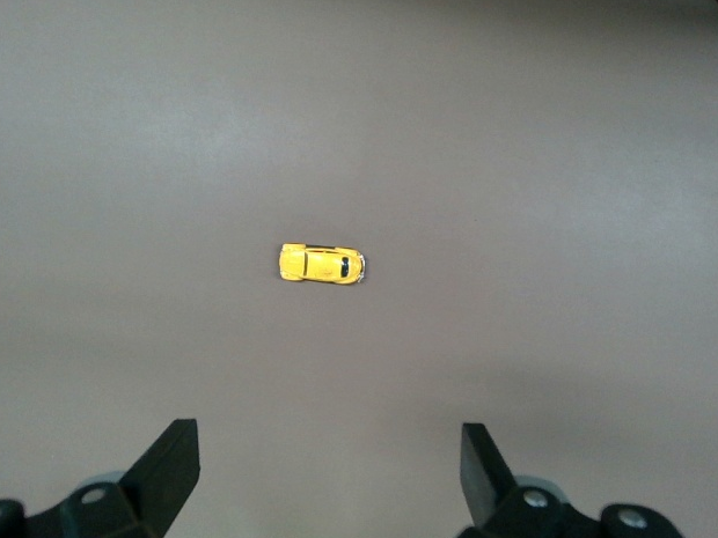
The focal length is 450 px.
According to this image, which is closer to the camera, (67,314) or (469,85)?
(469,85)

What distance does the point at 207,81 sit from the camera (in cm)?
57.7

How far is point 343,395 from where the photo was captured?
616 mm

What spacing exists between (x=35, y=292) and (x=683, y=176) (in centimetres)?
87.8

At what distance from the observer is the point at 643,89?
1.827 ft

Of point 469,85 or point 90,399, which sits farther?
point 90,399

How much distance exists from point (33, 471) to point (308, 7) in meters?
0.748

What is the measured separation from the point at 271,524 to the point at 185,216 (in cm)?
45.3

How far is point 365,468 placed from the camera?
62.6 cm

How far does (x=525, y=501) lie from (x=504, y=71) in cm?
56.9

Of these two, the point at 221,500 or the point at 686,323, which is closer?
the point at 686,323

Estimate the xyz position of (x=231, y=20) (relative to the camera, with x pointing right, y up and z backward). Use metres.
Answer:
(-0.163, 0.317, -0.567)

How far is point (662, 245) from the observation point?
577 mm

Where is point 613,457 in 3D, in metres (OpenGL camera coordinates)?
(0.350, -0.260, -0.608)

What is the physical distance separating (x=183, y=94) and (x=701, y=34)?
2.151 feet

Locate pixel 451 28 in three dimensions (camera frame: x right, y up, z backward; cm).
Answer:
(11.6, 30.3, -55.8)

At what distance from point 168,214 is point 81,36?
0.826 feet

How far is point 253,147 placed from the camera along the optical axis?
584 millimetres

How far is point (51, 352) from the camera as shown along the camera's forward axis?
24.58 inches

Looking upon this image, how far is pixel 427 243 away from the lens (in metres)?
0.590

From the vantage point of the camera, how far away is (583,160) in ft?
1.868
